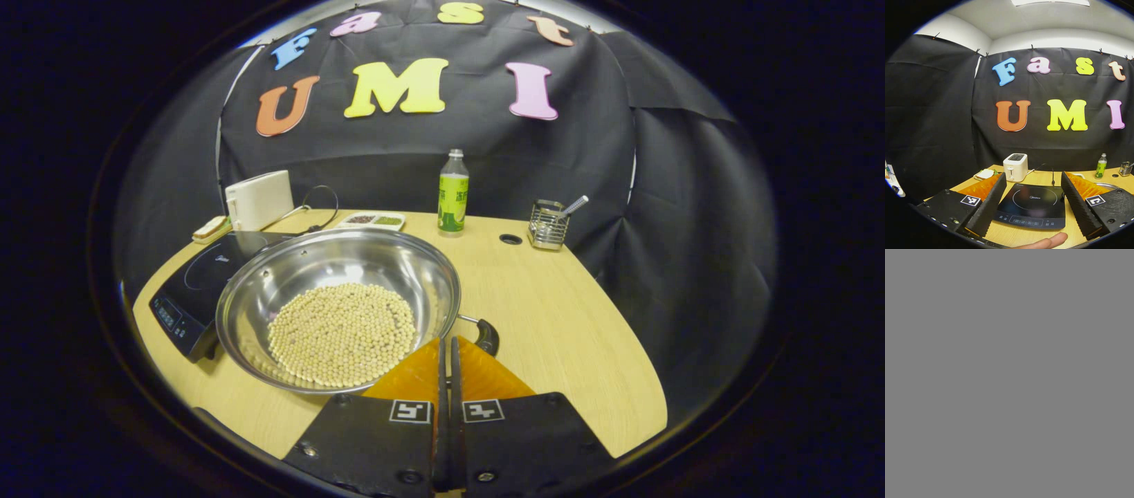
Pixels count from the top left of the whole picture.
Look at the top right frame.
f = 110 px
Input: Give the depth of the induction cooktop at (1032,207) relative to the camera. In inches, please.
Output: 11.6 inches
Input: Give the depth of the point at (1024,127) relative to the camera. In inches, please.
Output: 35.9 inches
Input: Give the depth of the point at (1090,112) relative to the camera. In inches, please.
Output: 28.4 inches
